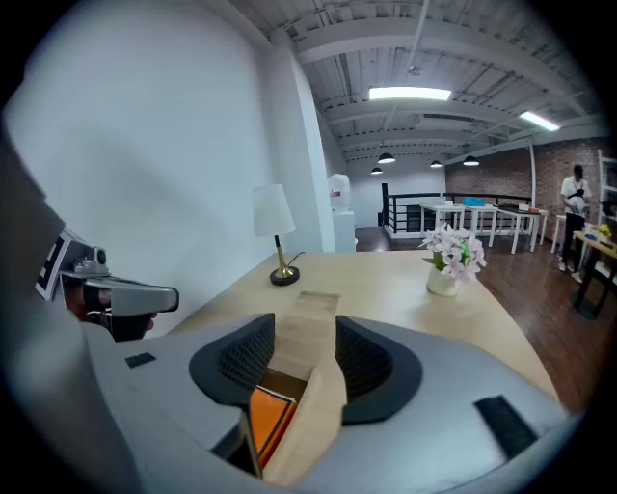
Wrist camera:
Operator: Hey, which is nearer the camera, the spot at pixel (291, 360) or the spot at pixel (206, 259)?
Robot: That would be the spot at pixel (291, 360).
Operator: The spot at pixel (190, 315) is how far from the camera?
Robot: Looks like 41.8cm.
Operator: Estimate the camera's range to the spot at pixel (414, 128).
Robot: About 270.4cm.
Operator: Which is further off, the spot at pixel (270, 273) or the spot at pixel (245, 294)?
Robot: The spot at pixel (270, 273), it's more distant.
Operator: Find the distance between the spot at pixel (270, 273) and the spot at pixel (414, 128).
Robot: Around 481.8cm.
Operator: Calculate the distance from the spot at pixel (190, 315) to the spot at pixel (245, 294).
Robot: I'd say 22.5cm.
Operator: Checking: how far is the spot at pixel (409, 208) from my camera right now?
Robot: Somewhere near 338.3cm.
